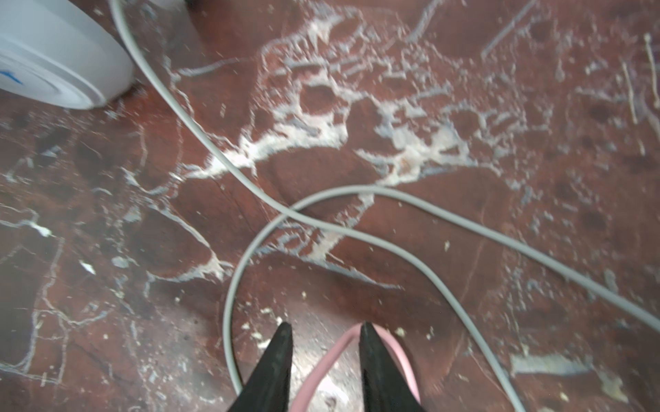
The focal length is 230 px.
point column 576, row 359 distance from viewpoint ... 11.3 cm.
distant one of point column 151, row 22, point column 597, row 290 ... Point column 151, row 22.
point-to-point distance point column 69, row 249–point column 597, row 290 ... 32.2 cm.
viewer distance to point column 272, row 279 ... 14.3 cm.
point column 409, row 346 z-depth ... 12.6 cm.
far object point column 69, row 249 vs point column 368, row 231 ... Point column 69, row 249.
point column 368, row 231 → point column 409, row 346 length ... 6.2 cm.
